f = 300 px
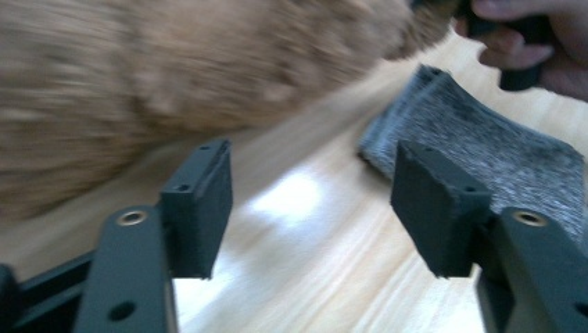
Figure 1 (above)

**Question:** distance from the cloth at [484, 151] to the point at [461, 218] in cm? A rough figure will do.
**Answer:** 19

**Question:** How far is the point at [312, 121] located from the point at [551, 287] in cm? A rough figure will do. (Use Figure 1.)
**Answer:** 19

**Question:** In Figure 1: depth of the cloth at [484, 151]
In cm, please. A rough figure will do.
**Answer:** 23

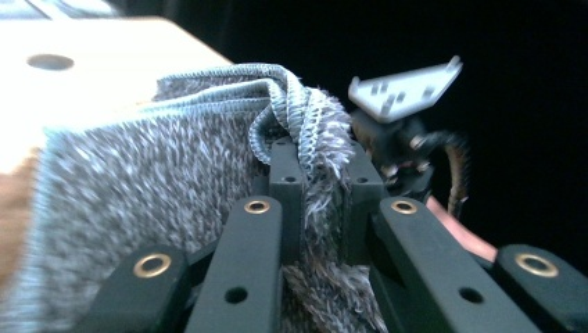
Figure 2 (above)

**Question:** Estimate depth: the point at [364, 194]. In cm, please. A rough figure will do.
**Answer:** 8

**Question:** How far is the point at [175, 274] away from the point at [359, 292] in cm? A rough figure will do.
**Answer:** 6

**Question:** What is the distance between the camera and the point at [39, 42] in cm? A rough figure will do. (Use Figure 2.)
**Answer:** 37

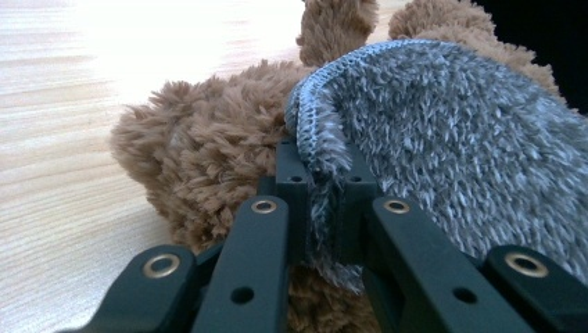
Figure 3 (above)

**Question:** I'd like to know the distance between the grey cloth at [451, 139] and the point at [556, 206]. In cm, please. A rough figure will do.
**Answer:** 5

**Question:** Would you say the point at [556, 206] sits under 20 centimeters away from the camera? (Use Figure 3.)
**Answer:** Yes

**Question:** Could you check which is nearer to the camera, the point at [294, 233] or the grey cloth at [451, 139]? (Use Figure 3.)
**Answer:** point at [294, 233]

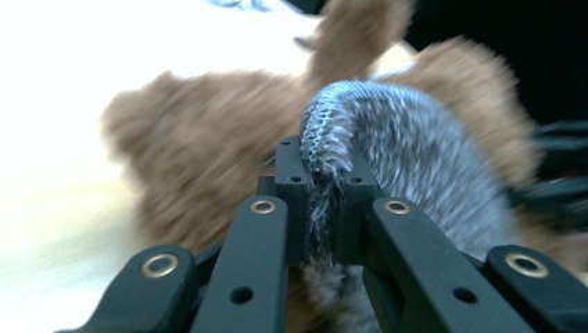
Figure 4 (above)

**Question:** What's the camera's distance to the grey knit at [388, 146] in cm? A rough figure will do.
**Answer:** 12

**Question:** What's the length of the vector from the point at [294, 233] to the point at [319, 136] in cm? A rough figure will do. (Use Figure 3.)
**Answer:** 3

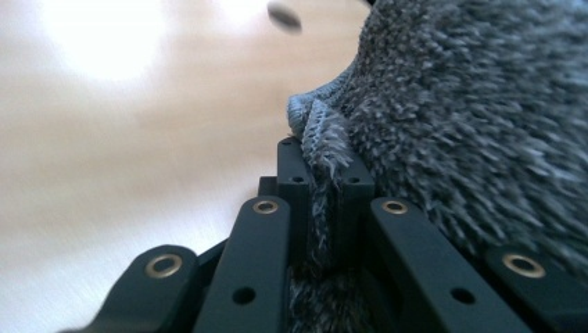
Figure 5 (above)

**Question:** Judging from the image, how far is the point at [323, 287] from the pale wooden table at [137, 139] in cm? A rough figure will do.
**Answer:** 17

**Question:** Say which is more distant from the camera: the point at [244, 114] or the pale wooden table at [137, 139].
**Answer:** point at [244, 114]

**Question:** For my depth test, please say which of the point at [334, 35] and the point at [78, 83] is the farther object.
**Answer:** point at [334, 35]

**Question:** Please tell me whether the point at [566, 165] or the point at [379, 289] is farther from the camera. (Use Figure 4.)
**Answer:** point at [566, 165]

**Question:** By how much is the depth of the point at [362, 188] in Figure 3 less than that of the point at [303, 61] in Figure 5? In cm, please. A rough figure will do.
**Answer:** 27

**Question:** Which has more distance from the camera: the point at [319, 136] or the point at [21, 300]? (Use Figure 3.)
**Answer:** point at [21, 300]

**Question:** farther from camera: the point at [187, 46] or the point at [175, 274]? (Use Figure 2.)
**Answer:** point at [187, 46]

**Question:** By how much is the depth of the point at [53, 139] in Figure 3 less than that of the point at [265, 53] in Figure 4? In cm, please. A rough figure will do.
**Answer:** 20

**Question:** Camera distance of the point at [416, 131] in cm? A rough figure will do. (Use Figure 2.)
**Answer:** 19

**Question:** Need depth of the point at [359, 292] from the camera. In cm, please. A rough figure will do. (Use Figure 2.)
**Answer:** 10

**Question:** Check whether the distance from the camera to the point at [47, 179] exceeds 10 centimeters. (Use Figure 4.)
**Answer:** Yes

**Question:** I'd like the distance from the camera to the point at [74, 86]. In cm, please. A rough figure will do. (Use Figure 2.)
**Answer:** 34

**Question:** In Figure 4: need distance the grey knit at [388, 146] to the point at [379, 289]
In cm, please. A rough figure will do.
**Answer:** 6

